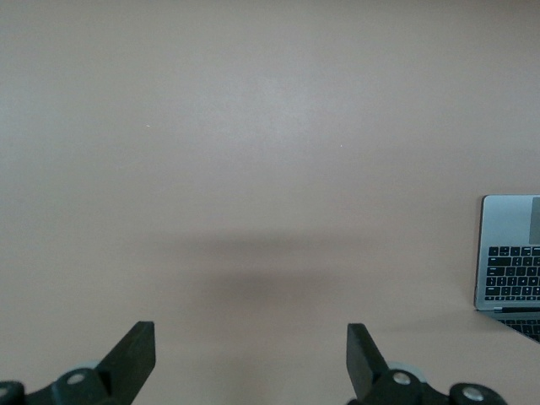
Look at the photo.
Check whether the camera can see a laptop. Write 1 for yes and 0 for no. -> 1
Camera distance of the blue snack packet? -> not found
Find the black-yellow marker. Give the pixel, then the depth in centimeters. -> not in this picture
